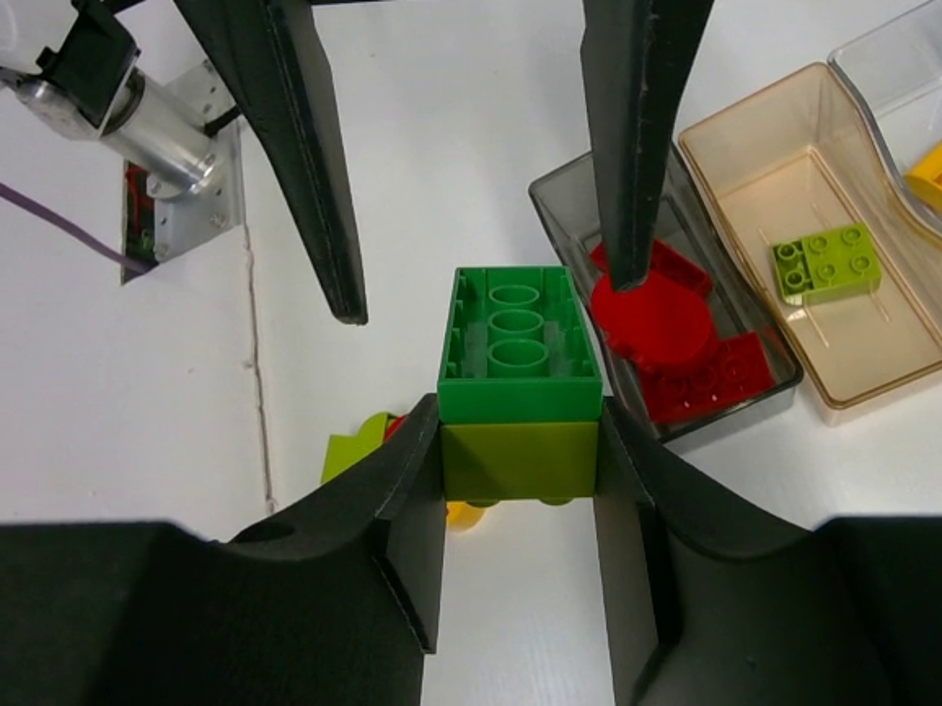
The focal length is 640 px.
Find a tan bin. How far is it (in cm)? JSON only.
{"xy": [913, 333], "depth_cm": 32.1}
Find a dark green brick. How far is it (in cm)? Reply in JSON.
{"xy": [519, 344], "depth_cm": 14.1}
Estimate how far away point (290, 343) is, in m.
0.463
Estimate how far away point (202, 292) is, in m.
0.506
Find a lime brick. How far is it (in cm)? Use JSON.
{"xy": [827, 264], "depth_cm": 32.3}
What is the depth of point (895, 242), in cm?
33.0
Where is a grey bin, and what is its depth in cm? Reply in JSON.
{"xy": [558, 206], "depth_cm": 37.1}
